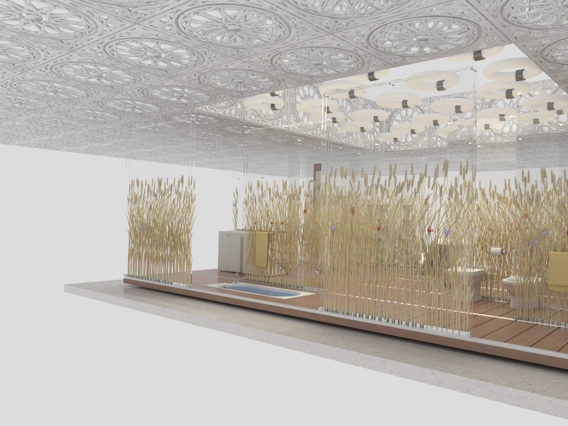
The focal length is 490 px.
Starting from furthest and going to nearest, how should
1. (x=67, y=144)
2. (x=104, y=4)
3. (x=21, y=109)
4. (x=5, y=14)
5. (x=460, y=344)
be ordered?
(x=67, y=144), (x=21, y=109), (x=460, y=344), (x=5, y=14), (x=104, y=4)

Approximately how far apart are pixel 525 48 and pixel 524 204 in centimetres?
175

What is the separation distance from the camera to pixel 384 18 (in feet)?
13.5

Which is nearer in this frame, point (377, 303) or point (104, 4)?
point (104, 4)

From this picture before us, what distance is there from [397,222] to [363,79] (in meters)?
2.42

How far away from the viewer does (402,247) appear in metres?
5.17

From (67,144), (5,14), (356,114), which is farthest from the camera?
(67,144)

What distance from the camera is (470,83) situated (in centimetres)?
474

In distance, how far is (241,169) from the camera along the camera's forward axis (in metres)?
10.4

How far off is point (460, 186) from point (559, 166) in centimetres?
141

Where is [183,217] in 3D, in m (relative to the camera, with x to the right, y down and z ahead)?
(-1.55, 0.07, 7.60)

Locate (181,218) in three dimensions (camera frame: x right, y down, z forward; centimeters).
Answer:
(-160, 8, 764)

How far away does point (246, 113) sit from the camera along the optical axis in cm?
879

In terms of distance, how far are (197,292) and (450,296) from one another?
12.8 feet

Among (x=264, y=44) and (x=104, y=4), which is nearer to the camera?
(x=104, y=4)

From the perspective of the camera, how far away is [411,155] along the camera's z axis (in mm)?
5120

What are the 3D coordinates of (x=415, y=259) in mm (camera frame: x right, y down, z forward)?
(1358, 477, 5070)

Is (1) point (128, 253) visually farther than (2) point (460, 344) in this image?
Yes

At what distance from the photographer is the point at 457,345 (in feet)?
15.7

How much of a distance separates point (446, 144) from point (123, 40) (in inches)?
131

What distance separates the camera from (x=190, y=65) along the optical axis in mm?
5510

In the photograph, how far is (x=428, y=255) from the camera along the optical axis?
16.3 feet

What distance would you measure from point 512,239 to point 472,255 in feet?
8.05
